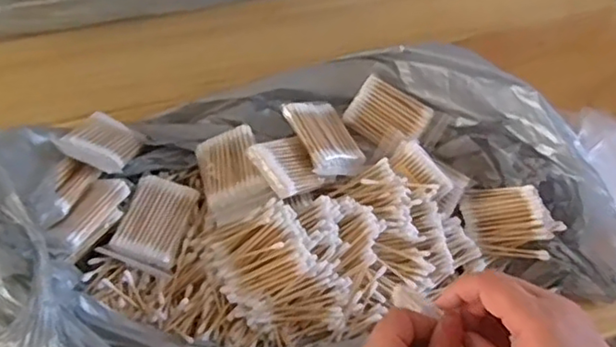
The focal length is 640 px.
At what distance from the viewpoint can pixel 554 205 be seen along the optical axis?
59.4 cm

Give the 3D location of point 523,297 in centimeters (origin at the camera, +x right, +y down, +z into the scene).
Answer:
(12.7, 7.3, 37.1)

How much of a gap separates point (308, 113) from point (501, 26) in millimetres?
320

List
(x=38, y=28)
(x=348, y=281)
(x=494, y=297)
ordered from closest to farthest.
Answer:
(x=494, y=297)
(x=348, y=281)
(x=38, y=28)

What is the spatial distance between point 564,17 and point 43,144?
609mm

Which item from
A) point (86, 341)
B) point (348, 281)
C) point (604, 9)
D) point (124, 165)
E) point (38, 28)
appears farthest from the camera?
point (604, 9)

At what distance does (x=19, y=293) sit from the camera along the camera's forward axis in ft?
1.554

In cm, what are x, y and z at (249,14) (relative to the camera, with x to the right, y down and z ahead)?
(-6.8, -18.6, 75.5)

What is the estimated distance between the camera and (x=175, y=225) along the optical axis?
0.582 metres

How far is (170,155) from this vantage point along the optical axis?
0.624 m

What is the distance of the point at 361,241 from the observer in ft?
1.785

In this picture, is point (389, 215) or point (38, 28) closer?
point (389, 215)

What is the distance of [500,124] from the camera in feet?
1.939

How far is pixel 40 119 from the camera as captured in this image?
2.342 ft

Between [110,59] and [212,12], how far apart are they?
0.125 m

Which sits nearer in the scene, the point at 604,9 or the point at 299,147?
the point at 299,147

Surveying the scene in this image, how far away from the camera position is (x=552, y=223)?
56.2 cm

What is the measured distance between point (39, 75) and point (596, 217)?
588mm

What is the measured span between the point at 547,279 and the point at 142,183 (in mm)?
376

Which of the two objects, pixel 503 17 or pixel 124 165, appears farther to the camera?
pixel 503 17

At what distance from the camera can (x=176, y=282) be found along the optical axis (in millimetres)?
558

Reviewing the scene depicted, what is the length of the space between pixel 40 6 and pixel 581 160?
1.812 feet

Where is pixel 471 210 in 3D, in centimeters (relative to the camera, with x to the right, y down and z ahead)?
(15.4, 3.4, 59.3)
